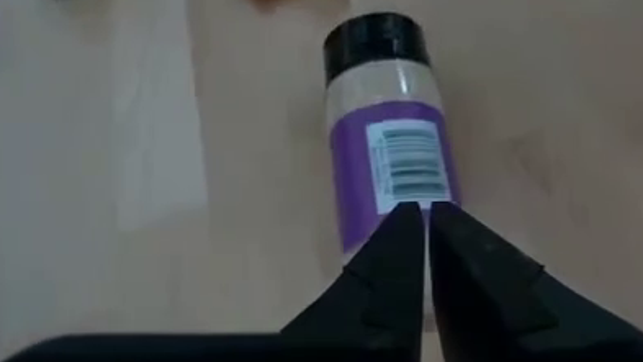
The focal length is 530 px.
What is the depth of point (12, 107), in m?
0.28
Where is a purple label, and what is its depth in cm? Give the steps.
Location: (390, 143)
Opposite edges: (334, 184), (450, 160)
Size in the image = sqrt((450 - 334)**2 + (184 - 160)**2) = 118 px
Real size ~ 4.3 cm
Distance from the camera = focal length * real size / size in the image = 530 * 4.3 / 118 = 19.3 cm
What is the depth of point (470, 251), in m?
0.08
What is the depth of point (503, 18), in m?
0.26
